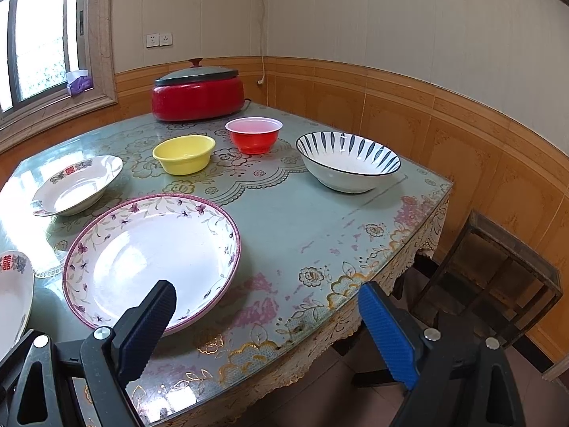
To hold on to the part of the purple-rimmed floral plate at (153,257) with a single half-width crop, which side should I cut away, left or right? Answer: Right
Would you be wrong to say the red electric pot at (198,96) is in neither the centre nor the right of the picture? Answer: No
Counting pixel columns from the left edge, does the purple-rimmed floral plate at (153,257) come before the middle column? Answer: Yes
